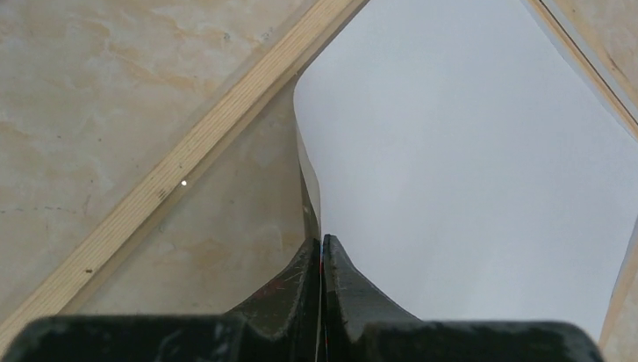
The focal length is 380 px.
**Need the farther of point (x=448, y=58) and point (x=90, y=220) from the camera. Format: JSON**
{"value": "point (x=448, y=58)"}

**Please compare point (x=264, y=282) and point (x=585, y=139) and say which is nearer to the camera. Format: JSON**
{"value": "point (x=264, y=282)"}

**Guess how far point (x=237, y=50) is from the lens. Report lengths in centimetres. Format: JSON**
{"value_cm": 23.5}

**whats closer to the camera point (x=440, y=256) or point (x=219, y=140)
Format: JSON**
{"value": "point (x=219, y=140)"}

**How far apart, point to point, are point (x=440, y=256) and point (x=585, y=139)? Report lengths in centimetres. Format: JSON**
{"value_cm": 18.9}

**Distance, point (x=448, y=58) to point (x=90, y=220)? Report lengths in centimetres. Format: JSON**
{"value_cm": 25.8}

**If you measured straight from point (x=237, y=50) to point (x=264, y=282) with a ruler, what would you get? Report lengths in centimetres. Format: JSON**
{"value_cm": 14.1}

